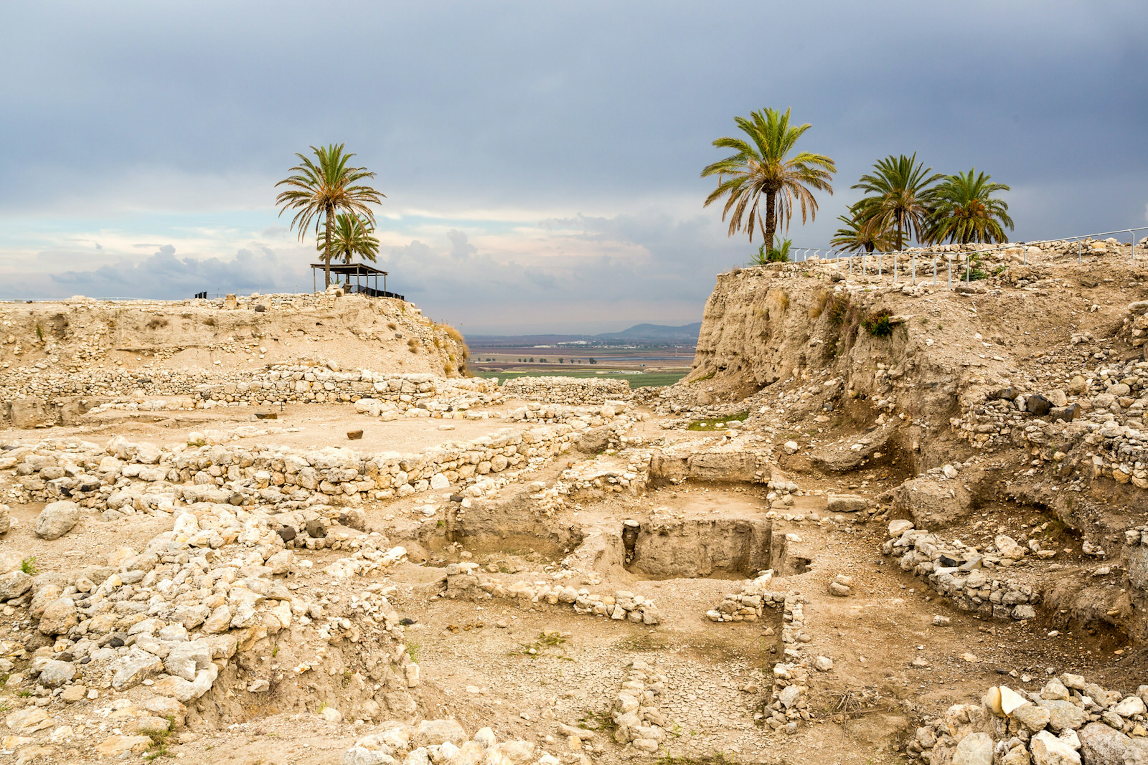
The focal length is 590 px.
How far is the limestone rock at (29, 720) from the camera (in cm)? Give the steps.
Edge pixels: (6, 725), (47, 713)
Physical size ≈ 33.3 cm
Size in pixels = √((47 − 6)² + (725 − 713)²) = 43 px
Depth = focal length × physical size ÷ size in pixels = 590 × 33.3 ÷ 43 = 456.9 cm
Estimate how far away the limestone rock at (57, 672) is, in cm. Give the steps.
Edge pixels: (40, 674), (75, 674)
Physical size ≈ 30.6 cm
Size in pixels = 75 − 40 = 35 px
Depth = focal length × physical size ÷ size in pixels = 590 × 30.6 ÷ 35 = 515.8 cm
